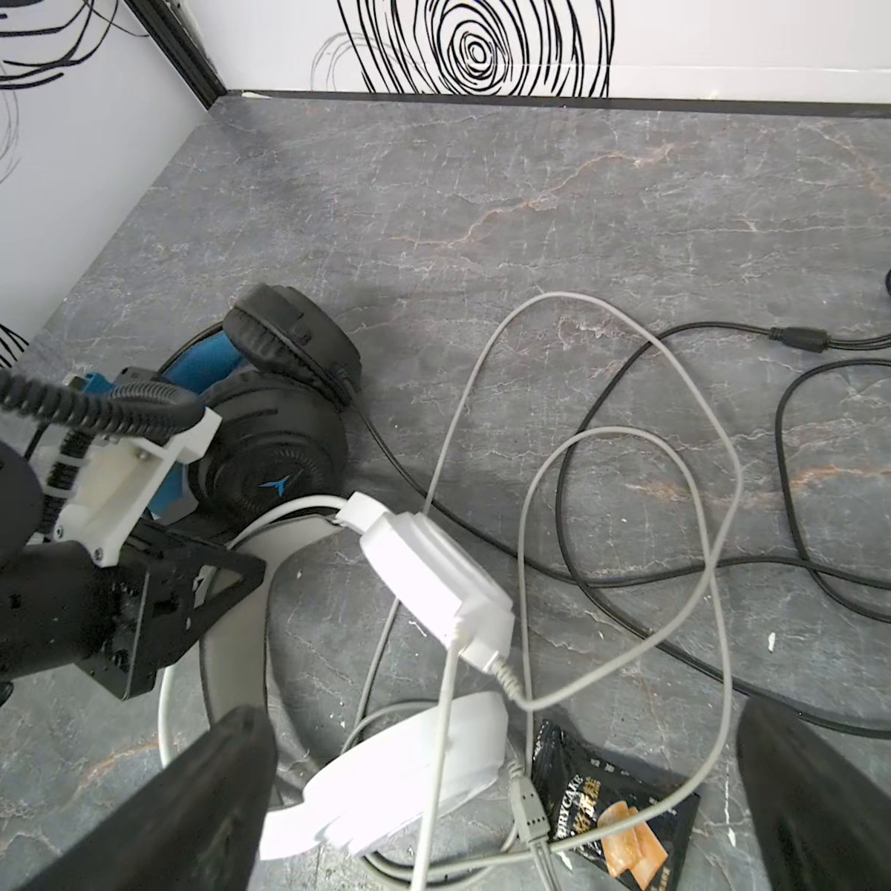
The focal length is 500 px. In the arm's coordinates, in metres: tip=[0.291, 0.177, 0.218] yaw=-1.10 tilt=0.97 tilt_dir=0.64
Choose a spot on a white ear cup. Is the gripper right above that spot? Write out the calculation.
White ear cup: at (364, 800)
Spot straight below the gripper: (592, 721)
Error right in the image ≈ -0.089 m
Error up in the image ≈ -0.027 m
Image right, in the arm's axes = (cos(yaw), sin(yaw)) = (cos(-1.10), sin(-1.10)) = (0.454, -0.891)
Image up, in the arm's axes = (-sin(yaw), cos(yaw)) = (0.891, 0.454)
Move = error right * image right + error up * image up = -0.089 * (0.454, -0.891) + (-0.027) * (0.891, 0.454) = (-0.064, 0.067) m
Goal = tip + move = (0.291, 0.177) + (-0.064, 0.067) = (0.227, 0.244) m
Distance to move = sqrt((-0.064)^2 + 0.067^2) = 0.093 m
Lined up (within 0.02 m)? 0.093 >= 0.02, so no
